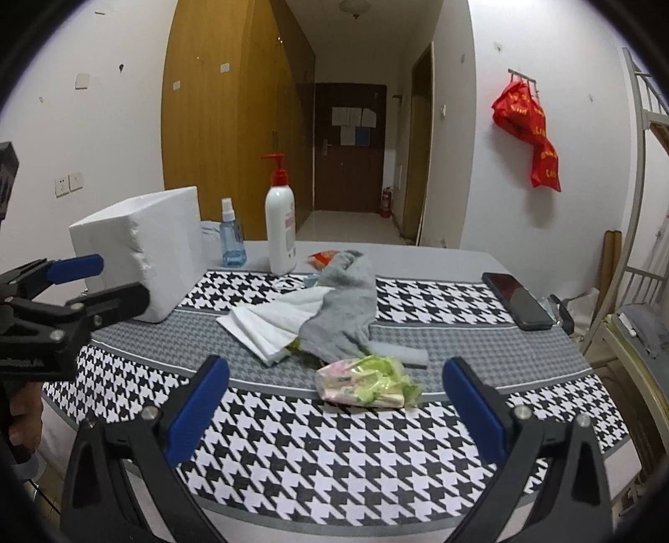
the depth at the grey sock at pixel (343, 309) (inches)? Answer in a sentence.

Measured from the camera, the grey sock at pixel (343, 309) is 11.1 inches away.

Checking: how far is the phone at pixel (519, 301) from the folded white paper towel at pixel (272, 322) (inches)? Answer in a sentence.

The segment joining the phone at pixel (519, 301) and the folded white paper towel at pixel (272, 322) has a length of 14.9 inches.

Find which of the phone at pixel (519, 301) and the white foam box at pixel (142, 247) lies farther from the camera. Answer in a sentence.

In this photo, of the phone at pixel (519, 301) and the white foam box at pixel (142, 247), the more distant one is the phone.

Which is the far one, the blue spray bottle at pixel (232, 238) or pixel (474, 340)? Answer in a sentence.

Comparing pixel (474, 340) and the blue spray bottle at pixel (232, 238), the more distant object is the blue spray bottle at pixel (232, 238).

